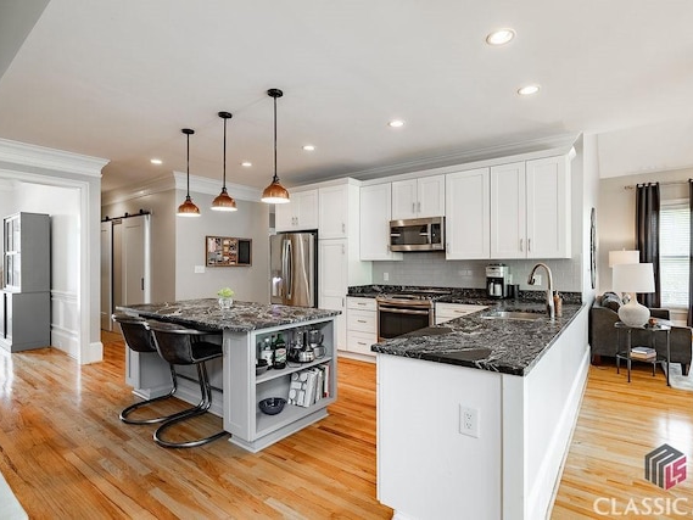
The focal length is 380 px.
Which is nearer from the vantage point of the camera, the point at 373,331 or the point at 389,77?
the point at 389,77

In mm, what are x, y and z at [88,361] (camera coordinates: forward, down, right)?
(4807, 1265, -3224)

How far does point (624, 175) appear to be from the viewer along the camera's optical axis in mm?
6723

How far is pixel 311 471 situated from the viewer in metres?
2.29

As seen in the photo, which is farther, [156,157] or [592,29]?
[156,157]

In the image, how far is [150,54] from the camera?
234 cm

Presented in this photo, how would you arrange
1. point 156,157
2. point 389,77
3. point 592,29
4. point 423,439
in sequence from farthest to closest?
point 156,157, point 389,77, point 592,29, point 423,439

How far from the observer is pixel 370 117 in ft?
11.1

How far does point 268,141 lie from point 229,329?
7.60 feet

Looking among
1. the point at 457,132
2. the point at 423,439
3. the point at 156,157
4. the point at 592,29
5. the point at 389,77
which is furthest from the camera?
the point at 156,157

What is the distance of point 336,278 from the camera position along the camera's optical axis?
16.7ft

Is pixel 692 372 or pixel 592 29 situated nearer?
pixel 592 29

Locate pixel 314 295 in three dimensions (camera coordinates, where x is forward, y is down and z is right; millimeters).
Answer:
(5230, 487, -431)

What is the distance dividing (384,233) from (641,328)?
2997 mm

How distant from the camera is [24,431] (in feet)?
9.40

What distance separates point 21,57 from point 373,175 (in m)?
3.86

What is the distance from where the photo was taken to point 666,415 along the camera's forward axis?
9.81ft

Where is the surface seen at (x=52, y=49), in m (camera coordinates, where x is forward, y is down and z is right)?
(2.30, -1.26, -1.75)

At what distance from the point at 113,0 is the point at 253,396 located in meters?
2.31

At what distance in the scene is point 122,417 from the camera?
3.03 metres

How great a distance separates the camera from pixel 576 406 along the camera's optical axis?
3.13 meters

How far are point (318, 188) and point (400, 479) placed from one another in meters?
4.11

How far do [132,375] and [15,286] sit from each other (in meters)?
3.78
